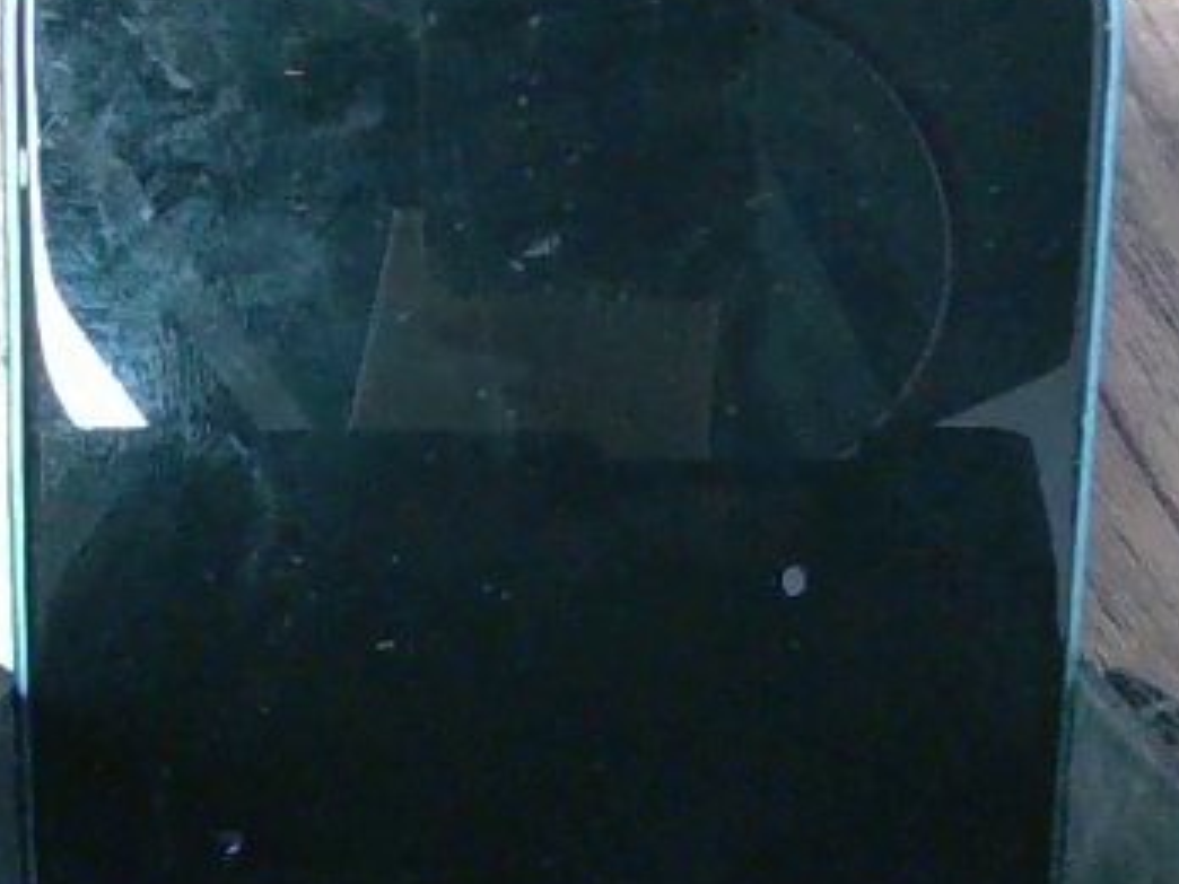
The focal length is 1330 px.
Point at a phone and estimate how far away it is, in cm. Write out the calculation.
Pixel: (553, 238)
Endpoints: (18, 452), (1089, 452)
Size in the image = 1089 − 18 = 1071 px
Physical size ≈ 6.9 cm
Distance from the camera = focal length × physical size ÷ size in the image = 1330 × 6.9 ÷ 1071 = 8.6 cm
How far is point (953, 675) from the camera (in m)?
0.086
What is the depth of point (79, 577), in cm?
8.5
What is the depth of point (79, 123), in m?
0.083
